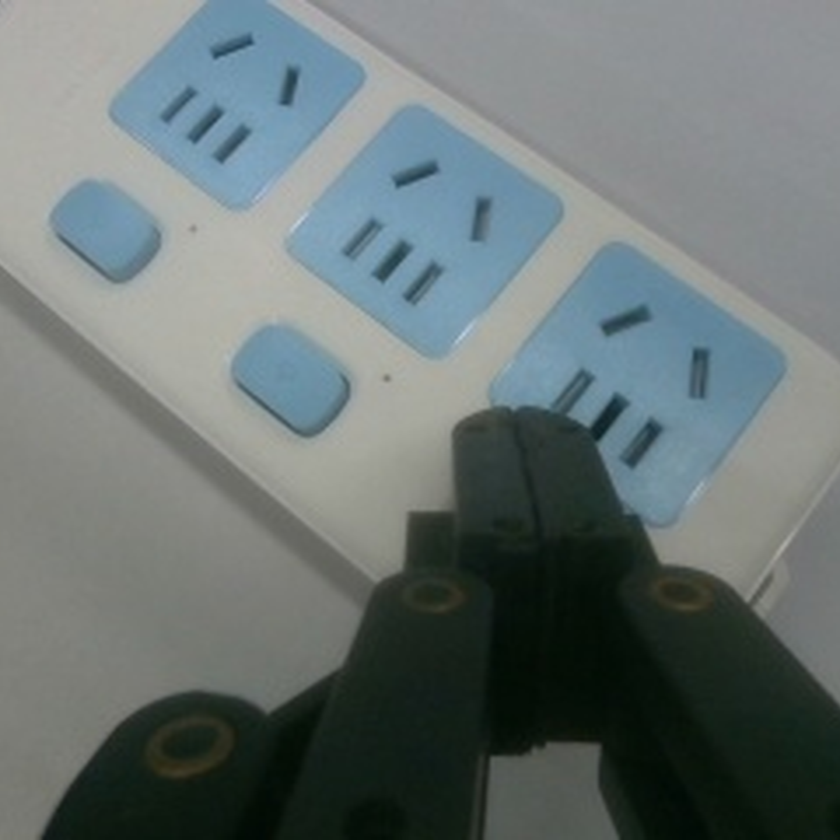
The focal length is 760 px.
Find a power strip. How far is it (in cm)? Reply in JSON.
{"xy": [390, 299], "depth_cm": 12.0}
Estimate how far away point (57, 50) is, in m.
0.135
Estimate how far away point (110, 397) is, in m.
0.150
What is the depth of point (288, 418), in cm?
11.6
